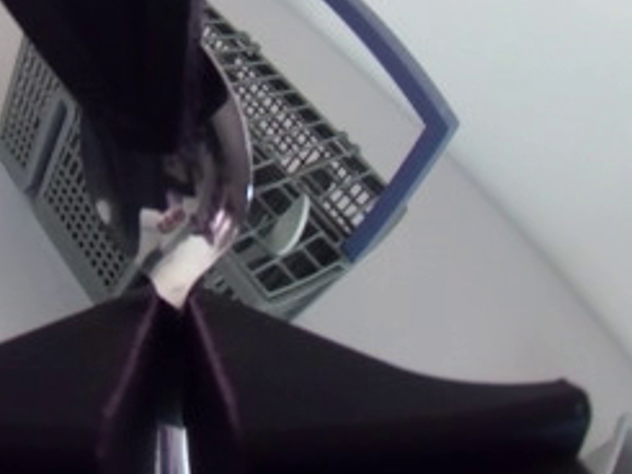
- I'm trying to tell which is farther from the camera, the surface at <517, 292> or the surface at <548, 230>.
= surface at <548, 230>
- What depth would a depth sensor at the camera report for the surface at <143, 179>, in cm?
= 9.7
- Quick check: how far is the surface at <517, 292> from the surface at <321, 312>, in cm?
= 29.3
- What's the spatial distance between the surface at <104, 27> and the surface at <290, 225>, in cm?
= 19.5
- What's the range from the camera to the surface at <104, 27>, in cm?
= 7.5
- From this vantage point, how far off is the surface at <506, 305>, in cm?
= 60.5
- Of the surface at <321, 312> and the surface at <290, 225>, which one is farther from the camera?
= surface at <321, 312>
